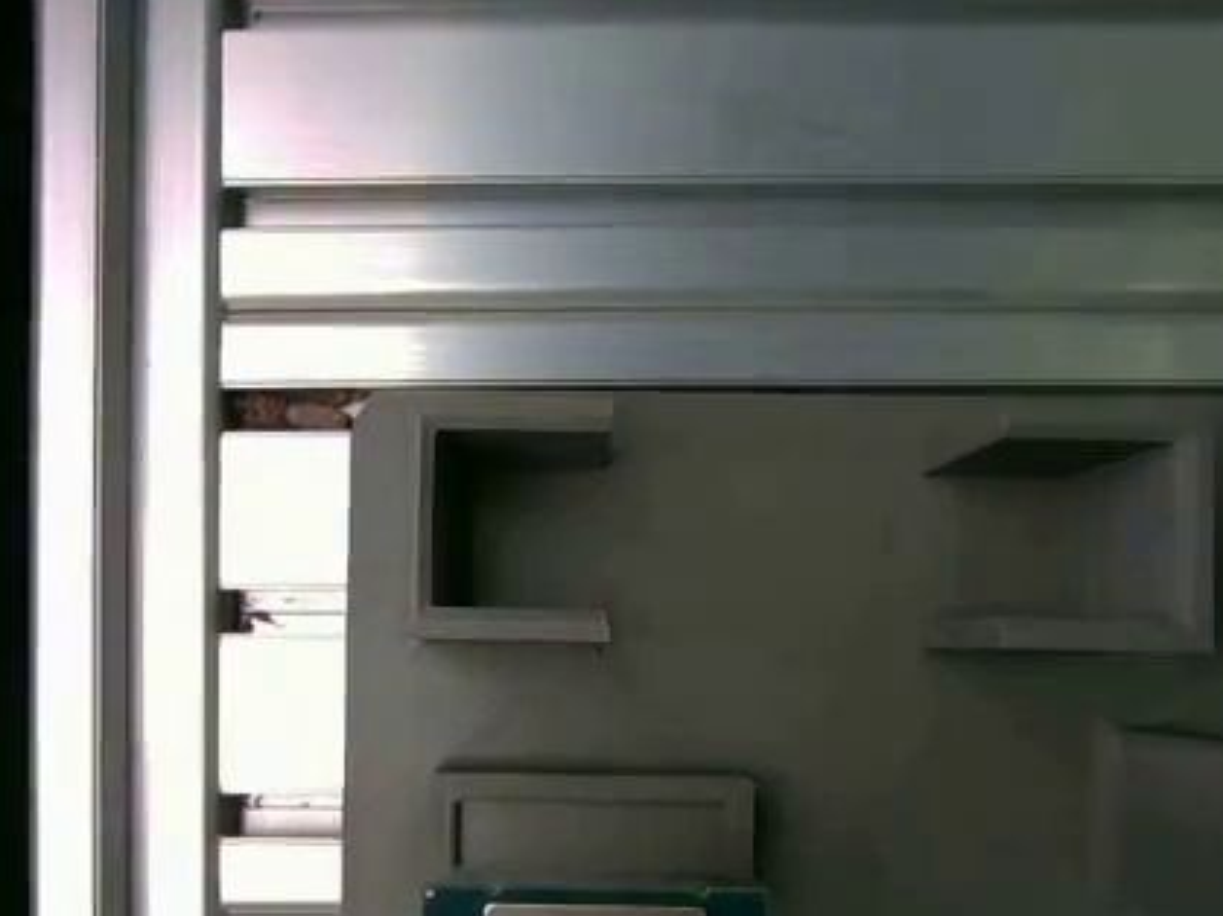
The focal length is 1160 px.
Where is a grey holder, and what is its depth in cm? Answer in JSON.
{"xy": [1081, 526], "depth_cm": 20.9}
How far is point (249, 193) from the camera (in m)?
0.229
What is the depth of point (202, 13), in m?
0.228
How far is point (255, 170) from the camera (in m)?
0.228
